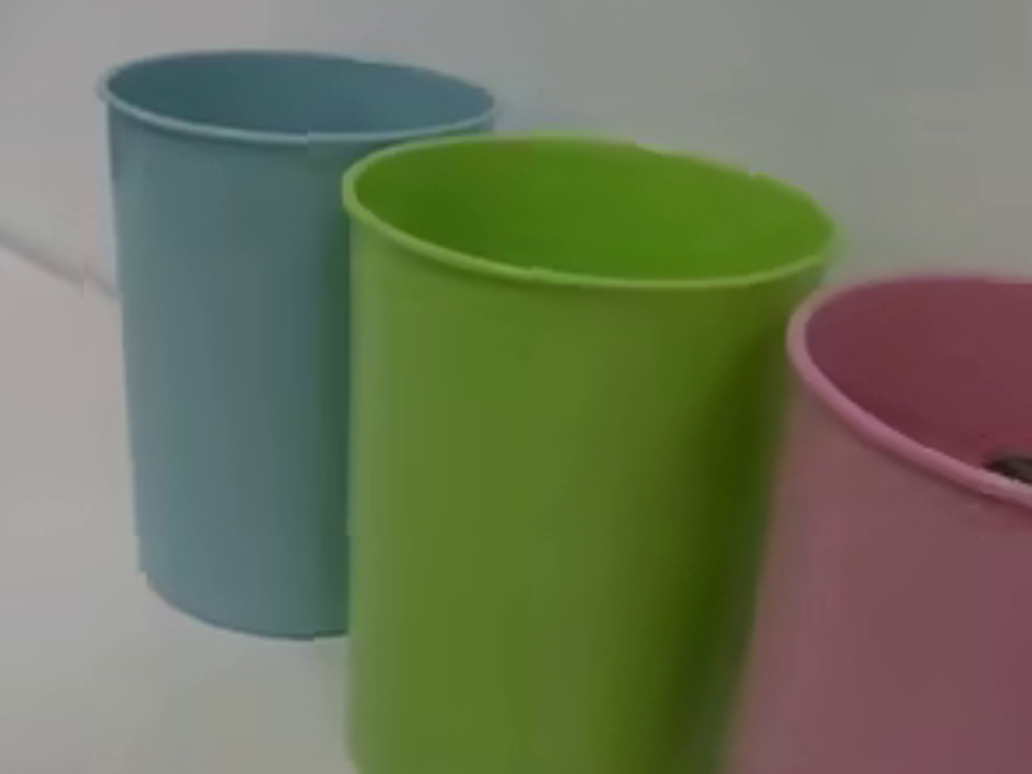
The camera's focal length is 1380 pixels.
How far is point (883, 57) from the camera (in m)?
0.505
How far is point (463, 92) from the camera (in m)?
0.592
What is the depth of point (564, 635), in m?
0.448
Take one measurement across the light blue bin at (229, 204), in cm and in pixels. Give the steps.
True size ≈ 26.7 cm
Opposite edges: (297, 54), (297, 635)
Size in the image = 635 - 54 = 581 px
